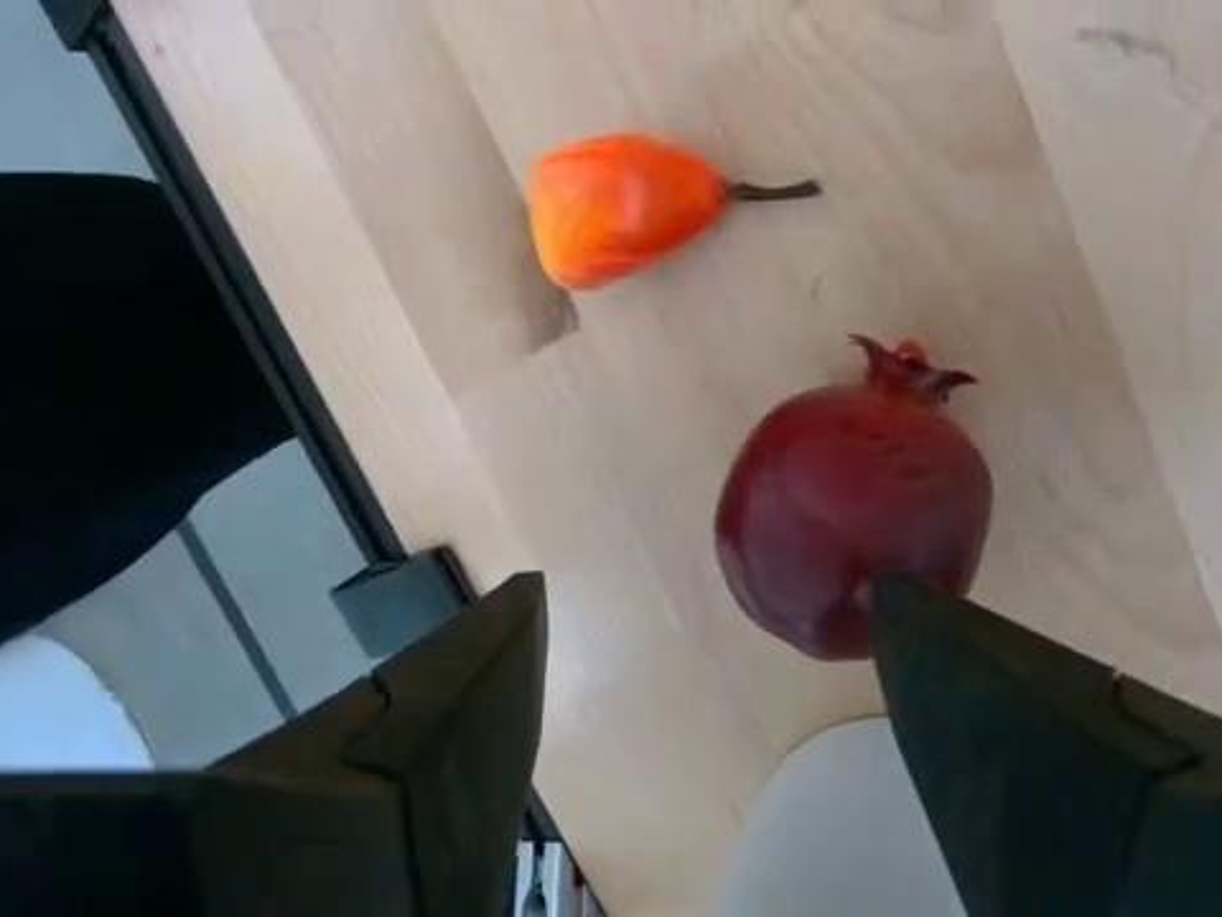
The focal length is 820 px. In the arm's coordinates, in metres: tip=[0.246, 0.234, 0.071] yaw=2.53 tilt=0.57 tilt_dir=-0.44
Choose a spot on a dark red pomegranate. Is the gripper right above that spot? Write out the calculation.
Dark red pomegranate: pixel (854, 513)
Where the gripper would land: (773, 530)
Offset right in the picture ~ 0.011 m
Offset up in the picture ~ 0.005 m
Picture right, in the arm's axes = (cos(yaw), sin(yaw)) = (cos(2.53), sin(2.53)) = (-0.819, 0.574)
Picture up, in the arm's axes = (-sin(yaw), cos(yaw)) = (-0.574, -0.819)
Move = offset right * picture right + offset up * picture up = 0.011 * (-0.819, 0.574) + 0.005 * (-0.574, -0.819) = (-0.012, 0.002) m
Goal = tip + move = (0.246, 0.234) + (-0.012, 0.002) = (0.234, 0.236) m
Length of the move = sqrt((-0.012)**2 + 0.002**2) = 0.012 m
Lined up (within 0.02 m)? 0.012 < 0.02, so yes
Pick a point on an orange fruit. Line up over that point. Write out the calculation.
Orange fruit: pixel (604, 207)
Where the gripper would land: (773, 530)
Offset right in the picture ~ -0.041 m
Offset up in the picture ~ 0.042 m
Picture right, in the arm's axes = (cos(yaw), sin(yaw)) = (cos(2.53), sin(2.53)) = (-0.819, 0.574)
Picture up, in the arm's axes = (-sin(yaw), cos(yaw)) = (-0.574, -0.819)
Move = offset right * picture right + offset up * picture up = -0.041 * (-0.819, 0.574) + 0.042 * (-0.574, -0.819) = (0.009, -0.058) m
Goal = tip + move = (0.246, 0.234) + (0.009, -0.058) = (0.255, 0.176) m
Length of the move = sqrt(0.009**2 + (-0.058)**2) = 0.059 m
Lined up before moving (within 0.02 m)? 0.059 >= 0.02, so no
